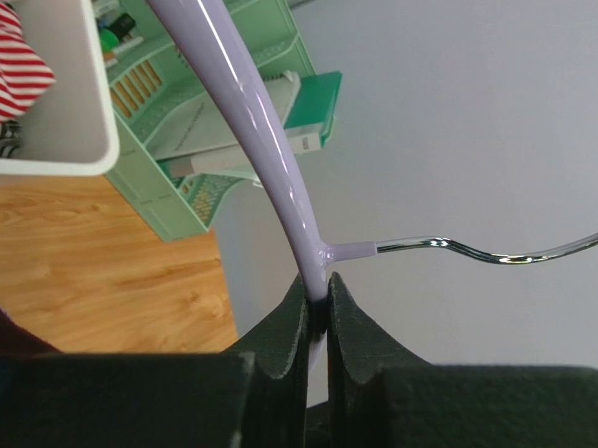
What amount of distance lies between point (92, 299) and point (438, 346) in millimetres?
553

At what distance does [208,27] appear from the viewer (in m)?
0.070

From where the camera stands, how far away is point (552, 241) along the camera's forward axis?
61.6 centimetres

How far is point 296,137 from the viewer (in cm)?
52.1

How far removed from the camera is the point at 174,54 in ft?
2.415

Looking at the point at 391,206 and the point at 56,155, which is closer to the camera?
the point at 56,155

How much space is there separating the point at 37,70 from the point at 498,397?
428mm

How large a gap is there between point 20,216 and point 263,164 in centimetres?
50.2

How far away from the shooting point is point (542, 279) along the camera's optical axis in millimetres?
626

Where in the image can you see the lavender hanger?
[264, 121]

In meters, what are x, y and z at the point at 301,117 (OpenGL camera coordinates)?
(0.004, 0.151, -0.574)

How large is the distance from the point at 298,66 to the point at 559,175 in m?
0.454

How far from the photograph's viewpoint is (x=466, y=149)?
26.01 inches

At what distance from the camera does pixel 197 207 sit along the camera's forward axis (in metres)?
0.716

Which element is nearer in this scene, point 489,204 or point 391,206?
point 489,204

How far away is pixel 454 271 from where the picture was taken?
68.0 centimetres

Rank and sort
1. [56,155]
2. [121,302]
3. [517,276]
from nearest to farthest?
[56,155] < [121,302] < [517,276]

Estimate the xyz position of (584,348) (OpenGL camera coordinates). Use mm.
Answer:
(452, -197, -607)
